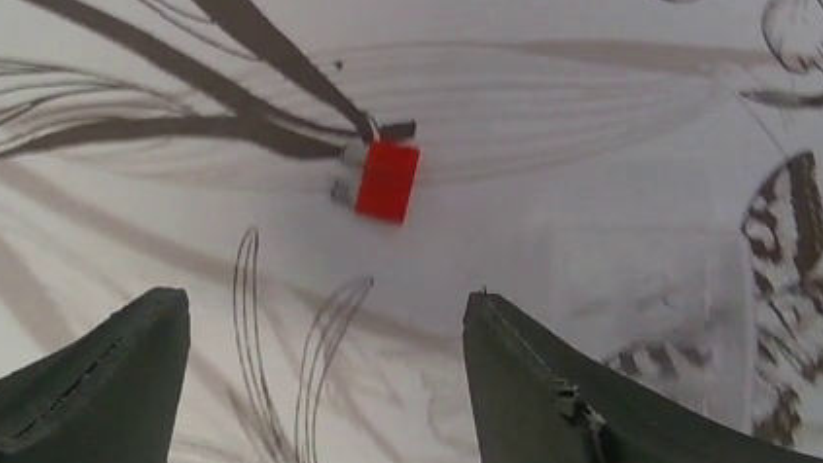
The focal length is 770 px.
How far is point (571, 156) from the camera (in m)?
0.192
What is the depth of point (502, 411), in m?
0.119
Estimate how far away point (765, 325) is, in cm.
19.5
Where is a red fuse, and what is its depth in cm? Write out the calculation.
Position in the image: (376, 191)
Edges: (366, 214), (384, 141)
Size in the image = sqrt((384 - 366)**2 + (214 - 141)**2) = 75 px
Actual size ~ 1.9 cm
Depth = focal length * actual size / size in the image = 770 * 1.9 / 75 = 19.5 cm
